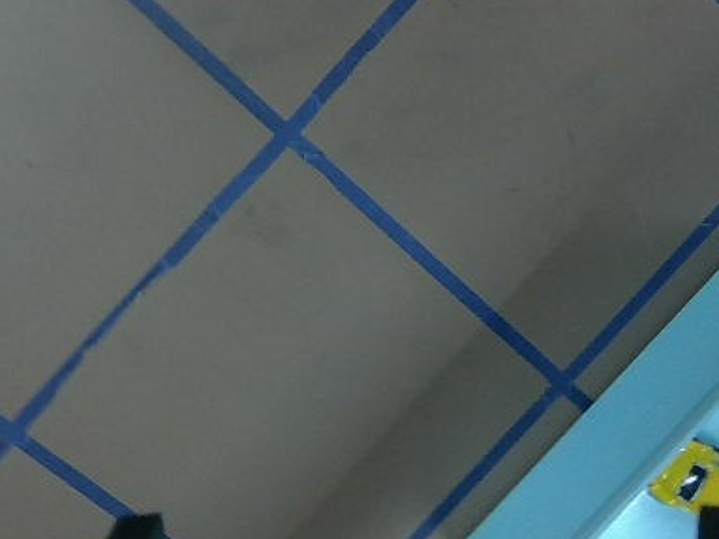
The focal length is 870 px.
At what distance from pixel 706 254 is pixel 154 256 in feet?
1.127

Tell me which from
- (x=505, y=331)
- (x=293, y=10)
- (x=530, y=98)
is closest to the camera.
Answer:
(x=293, y=10)

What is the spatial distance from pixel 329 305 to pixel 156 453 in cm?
13.8

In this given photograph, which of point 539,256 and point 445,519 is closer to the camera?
point 539,256

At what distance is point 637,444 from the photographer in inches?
19.76

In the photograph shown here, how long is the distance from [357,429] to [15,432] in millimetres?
204

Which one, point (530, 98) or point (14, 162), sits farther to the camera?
point (530, 98)

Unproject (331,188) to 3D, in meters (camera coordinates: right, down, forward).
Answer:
(-0.017, -0.048, 0.513)

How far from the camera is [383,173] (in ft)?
1.691

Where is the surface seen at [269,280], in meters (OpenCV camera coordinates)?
(-0.054, 0.007, 0.522)

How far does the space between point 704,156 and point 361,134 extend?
21.7 cm

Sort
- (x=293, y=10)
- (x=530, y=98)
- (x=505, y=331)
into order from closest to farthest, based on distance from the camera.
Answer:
(x=293, y=10) < (x=530, y=98) < (x=505, y=331)

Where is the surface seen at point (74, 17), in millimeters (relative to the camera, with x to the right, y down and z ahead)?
(-156, -138, 470)

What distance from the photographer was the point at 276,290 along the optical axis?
524mm

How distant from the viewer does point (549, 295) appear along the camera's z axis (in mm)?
548

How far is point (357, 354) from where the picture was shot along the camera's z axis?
0.541 m

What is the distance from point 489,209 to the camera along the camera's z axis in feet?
1.737

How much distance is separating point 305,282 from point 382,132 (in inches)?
3.97

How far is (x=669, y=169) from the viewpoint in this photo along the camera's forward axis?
53.9 cm

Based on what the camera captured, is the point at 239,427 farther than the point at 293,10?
Yes

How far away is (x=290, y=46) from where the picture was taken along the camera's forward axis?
1.607 ft

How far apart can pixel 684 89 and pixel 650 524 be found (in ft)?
0.948

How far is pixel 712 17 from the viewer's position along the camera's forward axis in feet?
1.704
